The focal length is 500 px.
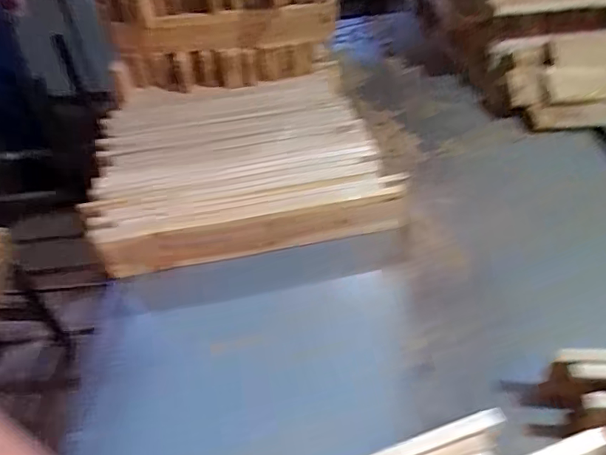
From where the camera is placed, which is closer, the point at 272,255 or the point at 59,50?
the point at 272,255

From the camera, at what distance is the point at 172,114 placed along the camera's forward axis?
105.4 cm

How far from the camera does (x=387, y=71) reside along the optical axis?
1.347 m

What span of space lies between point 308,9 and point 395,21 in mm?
515

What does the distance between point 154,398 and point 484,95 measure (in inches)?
37.92

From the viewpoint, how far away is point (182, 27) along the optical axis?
1.052m

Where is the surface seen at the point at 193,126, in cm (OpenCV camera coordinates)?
(-21.8, -20.2, 101.1)

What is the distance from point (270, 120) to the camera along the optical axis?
3.316ft

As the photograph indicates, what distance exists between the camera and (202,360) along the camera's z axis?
69.6 centimetres

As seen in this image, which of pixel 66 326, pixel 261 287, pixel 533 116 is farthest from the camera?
pixel 66 326

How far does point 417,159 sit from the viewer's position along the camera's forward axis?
102.4 cm

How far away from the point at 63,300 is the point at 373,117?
1128 mm

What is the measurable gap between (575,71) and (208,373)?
972 mm

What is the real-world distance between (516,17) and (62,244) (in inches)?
59.80

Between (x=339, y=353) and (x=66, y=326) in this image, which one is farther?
(x=66, y=326)

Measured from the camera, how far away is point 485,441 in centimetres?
49.9

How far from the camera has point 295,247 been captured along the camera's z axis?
2.741ft

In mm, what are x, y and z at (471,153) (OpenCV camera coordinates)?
(337, -149, 1013)

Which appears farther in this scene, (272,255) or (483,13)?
(483,13)

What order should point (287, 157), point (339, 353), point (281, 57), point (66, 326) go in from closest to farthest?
point (339, 353) < point (287, 157) < point (281, 57) < point (66, 326)

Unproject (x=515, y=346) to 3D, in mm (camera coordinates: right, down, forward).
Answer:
(279, 157, 662)

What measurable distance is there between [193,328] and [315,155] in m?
0.381

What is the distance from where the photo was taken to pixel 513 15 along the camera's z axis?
3.811ft
